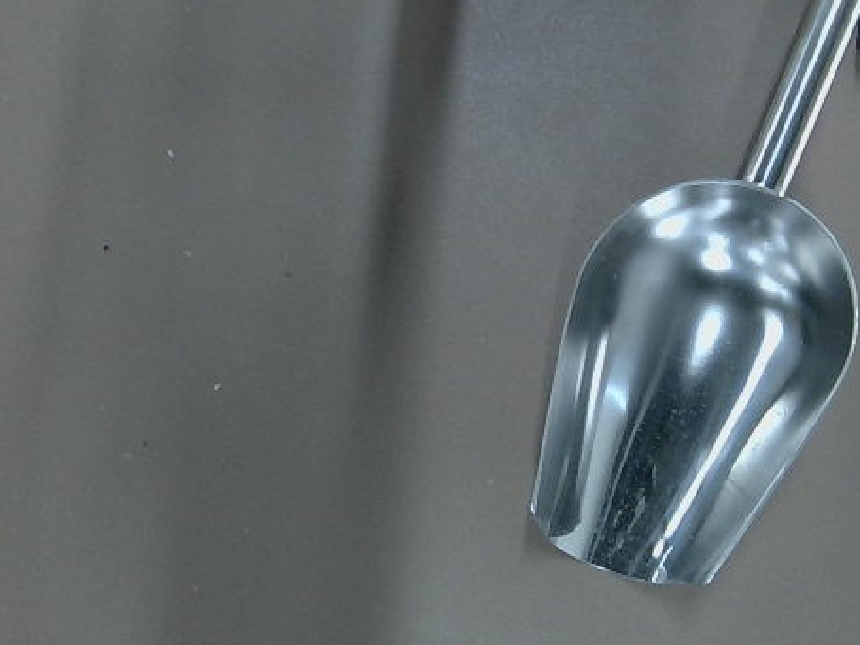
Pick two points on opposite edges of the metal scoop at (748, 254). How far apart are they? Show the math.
Real span ≈ 8.4 cm
Edge pixels: (641, 201), (859, 310)
Span in the image = sqrt((859 - 641)^2 + (310 - 201)^2) = 244 px
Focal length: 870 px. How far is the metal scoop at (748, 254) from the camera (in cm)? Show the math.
Depth = focal length * real span / span in the image = 870 * 8.4 / 244 = 30.0 cm
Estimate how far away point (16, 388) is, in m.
0.33
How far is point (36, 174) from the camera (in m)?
0.34
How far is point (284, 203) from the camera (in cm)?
33.9
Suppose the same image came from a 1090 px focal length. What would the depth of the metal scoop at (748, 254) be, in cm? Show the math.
Depth = focal length * real span / span in the image = 1090 * 8.4 / 244 = 37.5 cm
